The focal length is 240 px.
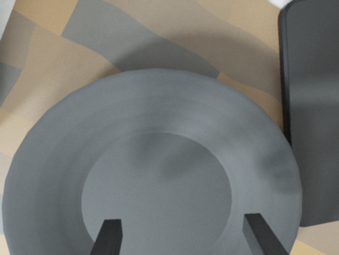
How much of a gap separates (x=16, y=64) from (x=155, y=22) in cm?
8.9

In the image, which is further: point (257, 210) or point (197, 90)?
point (257, 210)

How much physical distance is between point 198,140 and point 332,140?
93 millimetres

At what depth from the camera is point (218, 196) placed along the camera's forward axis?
17.2cm

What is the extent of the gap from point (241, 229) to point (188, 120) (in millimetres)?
91

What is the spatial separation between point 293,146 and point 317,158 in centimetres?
2.1

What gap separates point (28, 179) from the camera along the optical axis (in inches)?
5.62

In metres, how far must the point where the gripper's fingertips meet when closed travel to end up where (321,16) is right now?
0.152

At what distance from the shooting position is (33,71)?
148 mm

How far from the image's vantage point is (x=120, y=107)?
0.469 feet

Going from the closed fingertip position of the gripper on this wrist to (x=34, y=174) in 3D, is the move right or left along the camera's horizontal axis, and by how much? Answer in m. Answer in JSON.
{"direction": "left", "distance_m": 0.089}

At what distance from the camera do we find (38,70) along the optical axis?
148 mm

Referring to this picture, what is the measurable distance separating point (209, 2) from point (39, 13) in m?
0.102

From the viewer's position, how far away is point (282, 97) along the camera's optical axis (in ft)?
0.531

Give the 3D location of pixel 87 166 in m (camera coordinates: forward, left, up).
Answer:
(0.158, 0.054, -0.026)

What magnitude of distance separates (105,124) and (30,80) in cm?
5.4

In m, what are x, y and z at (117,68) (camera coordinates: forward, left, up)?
(0.152, 0.033, 0.037)

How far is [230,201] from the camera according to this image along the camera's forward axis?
0.569ft

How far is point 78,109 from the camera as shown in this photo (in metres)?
0.136

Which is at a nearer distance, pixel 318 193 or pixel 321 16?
pixel 321 16

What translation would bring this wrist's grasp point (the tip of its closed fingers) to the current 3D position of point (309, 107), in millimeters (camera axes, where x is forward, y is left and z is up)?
(18, -85, 70)

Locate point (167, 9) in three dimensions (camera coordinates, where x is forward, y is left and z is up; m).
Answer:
(0.147, 0.001, 0.072)

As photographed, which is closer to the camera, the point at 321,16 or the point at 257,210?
the point at 321,16

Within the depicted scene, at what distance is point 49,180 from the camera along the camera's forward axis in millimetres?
150
